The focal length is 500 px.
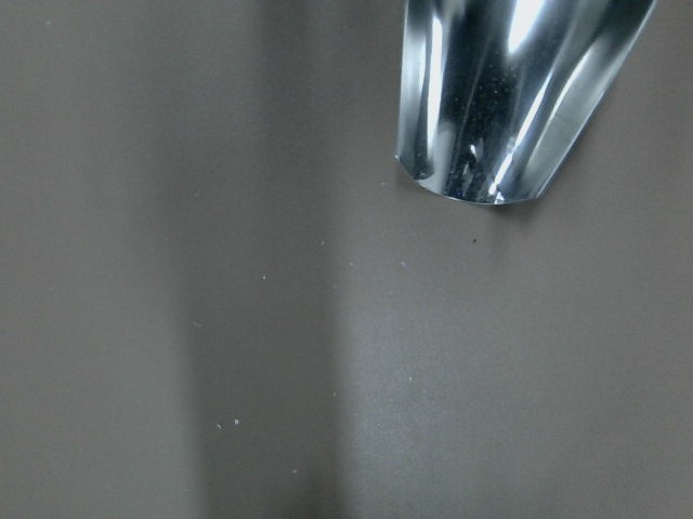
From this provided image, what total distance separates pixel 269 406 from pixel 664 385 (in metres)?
0.212

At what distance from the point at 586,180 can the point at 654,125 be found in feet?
0.128

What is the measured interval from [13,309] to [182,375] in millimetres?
106

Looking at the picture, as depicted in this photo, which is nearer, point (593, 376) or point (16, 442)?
point (593, 376)

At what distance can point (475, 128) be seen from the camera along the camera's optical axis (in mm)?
227

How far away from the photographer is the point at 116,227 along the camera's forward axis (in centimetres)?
27.4

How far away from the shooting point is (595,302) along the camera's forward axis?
10.09 inches

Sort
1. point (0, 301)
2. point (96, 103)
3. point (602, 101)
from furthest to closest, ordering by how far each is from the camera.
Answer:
point (0, 301) → point (96, 103) → point (602, 101)

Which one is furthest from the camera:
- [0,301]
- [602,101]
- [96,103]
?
[0,301]

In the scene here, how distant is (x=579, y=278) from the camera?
0.836ft

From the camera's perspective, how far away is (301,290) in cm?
27.1

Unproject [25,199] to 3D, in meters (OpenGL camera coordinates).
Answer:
(-0.179, 0.032, -0.277)

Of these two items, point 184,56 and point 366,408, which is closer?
point 184,56

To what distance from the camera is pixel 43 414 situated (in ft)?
0.988

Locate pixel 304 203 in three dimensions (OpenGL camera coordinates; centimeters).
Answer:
(-2.2, 2.8, -26.2)

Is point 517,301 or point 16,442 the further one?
point 16,442

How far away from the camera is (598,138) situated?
24.2 centimetres

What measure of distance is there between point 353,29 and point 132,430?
0.841ft

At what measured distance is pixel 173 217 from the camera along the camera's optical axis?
0.270 meters

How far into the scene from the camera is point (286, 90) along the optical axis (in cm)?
25.2

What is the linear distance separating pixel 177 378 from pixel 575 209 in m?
0.235

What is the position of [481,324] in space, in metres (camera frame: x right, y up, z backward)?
(0.070, -0.036, -0.264)

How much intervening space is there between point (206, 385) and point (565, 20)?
0.840ft
